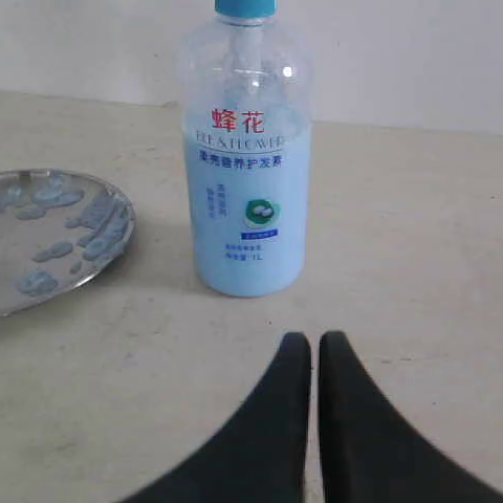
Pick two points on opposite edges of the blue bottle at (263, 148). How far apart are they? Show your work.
Actual size ≈ 8.2 cm
Edge pixels: (183, 148), (309, 148)
Size in pixels = 309 - 183 = 126 px
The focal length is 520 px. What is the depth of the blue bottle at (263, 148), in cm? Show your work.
Depth = focal length × actual size / size in pixels = 520 × 8.2 / 126 = 33.8 cm
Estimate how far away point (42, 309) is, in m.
0.38
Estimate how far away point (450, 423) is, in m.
0.31
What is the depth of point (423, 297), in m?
0.41
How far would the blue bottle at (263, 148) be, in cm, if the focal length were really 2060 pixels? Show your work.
Depth = focal length × actual size / size in pixels = 2060 × 8.2 / 126 = 134.1 cm
